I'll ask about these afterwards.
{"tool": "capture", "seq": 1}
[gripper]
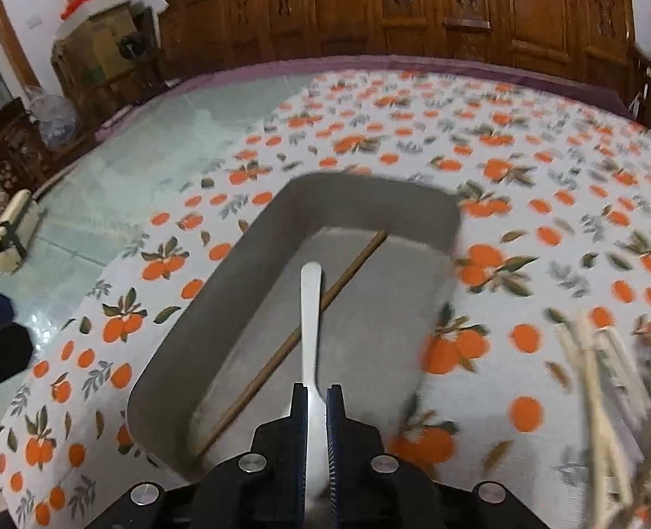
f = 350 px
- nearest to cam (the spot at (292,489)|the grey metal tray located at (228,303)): The spot at (292,489)
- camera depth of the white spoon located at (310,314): 21.5cm
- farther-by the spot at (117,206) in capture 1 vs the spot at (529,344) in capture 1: 24.2cm
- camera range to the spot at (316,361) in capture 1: 19.8cm
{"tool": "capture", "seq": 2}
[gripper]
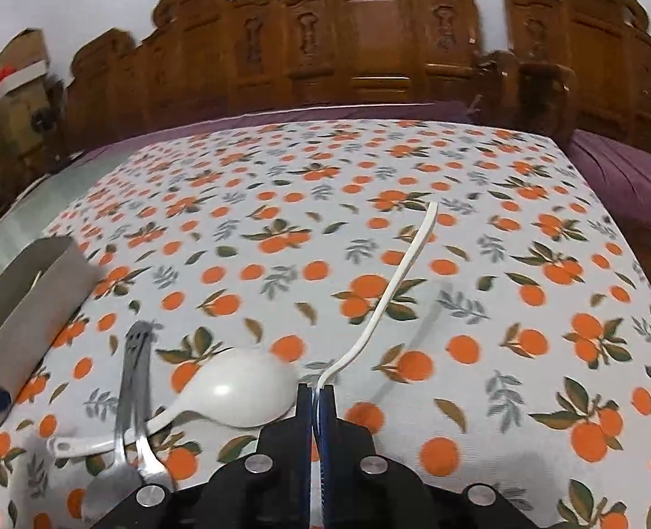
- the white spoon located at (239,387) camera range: 16.9cm
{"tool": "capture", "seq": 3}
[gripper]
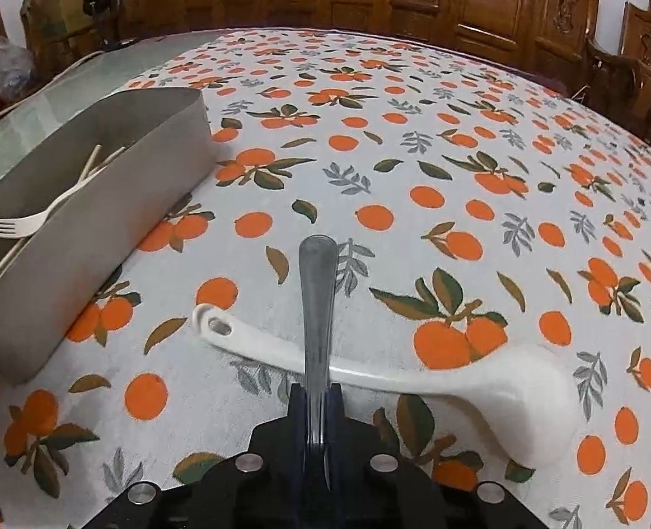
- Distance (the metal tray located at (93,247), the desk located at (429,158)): 22.1cm
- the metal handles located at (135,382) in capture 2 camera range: 19.8cm
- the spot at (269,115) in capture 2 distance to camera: 114.5cm
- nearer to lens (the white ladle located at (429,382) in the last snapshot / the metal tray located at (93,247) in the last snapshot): The white ladle
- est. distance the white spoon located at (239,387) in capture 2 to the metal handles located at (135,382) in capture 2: 8.9cm
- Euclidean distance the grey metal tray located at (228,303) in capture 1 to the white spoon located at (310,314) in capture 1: 5.2cm
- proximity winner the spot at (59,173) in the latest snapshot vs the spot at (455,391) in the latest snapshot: The spot at (455,391) in the latest snapshot
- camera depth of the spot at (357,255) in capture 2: 27.4cm
